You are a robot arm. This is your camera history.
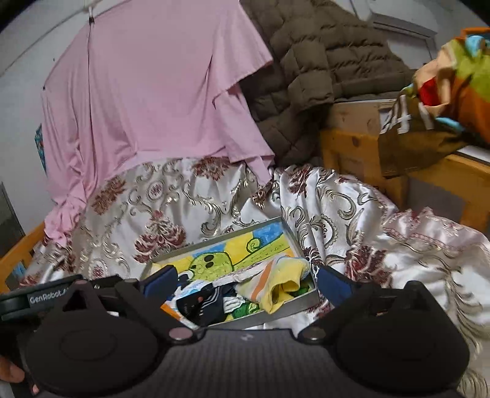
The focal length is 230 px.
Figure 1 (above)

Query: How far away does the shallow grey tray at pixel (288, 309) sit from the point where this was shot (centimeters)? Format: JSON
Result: {"estimate_cm": 30.1}
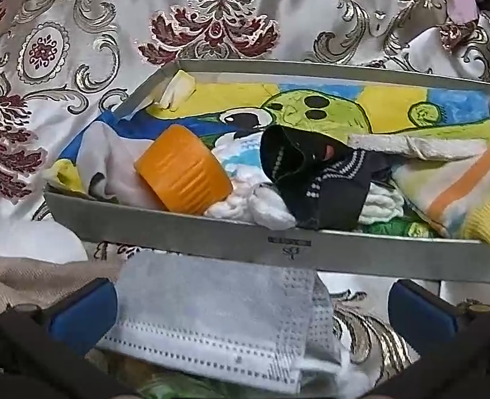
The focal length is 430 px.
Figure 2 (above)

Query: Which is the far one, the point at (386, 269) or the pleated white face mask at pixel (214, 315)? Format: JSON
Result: {"estimate": "point at (386, 269)"}
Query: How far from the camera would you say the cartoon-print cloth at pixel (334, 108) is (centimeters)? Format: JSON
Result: {"estimate_cm": 40.6}
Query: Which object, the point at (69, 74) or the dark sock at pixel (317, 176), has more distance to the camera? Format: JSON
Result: {"estimate": "point at (69, 74)"}
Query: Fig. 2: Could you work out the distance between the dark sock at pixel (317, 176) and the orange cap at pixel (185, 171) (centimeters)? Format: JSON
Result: {"estimate_cm": 7.6}
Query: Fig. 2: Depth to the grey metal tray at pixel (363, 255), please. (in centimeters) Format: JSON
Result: {"estimate_cm": 22.3}
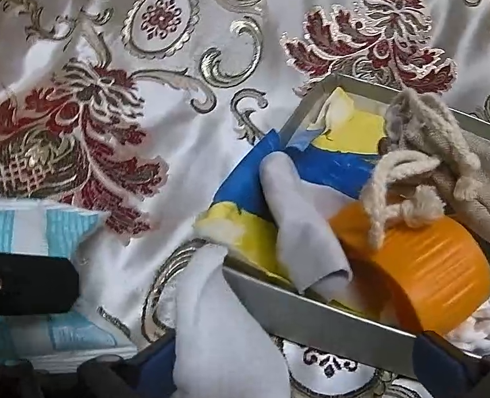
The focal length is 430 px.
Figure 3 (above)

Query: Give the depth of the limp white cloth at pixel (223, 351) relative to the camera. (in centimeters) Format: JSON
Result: {"estimate_cm": 13.1}
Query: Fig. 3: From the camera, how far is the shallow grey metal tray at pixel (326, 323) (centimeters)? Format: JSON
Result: {"estimate_cm": 16.7}
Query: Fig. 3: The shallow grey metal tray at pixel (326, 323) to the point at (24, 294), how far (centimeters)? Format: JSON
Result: {"estimate_cm": 11.7}
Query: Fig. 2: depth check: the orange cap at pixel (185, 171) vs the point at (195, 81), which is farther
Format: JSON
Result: {"estimate": "point at (195, 81)"}
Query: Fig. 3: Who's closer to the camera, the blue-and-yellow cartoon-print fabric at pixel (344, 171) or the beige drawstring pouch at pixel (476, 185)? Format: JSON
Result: {"estimate": "beige drawstring pouch"}
